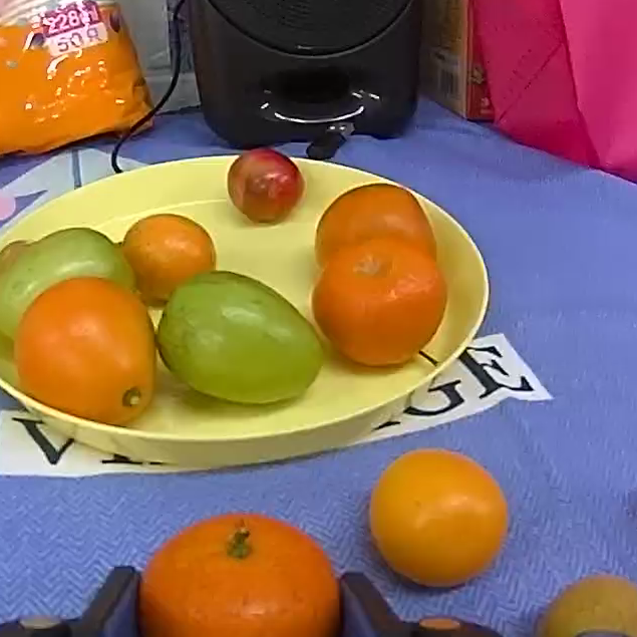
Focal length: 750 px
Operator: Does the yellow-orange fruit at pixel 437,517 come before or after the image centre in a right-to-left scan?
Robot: before
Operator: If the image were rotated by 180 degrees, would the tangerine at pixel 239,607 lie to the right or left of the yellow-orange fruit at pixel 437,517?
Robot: right
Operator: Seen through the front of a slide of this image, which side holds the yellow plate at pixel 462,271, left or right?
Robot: right
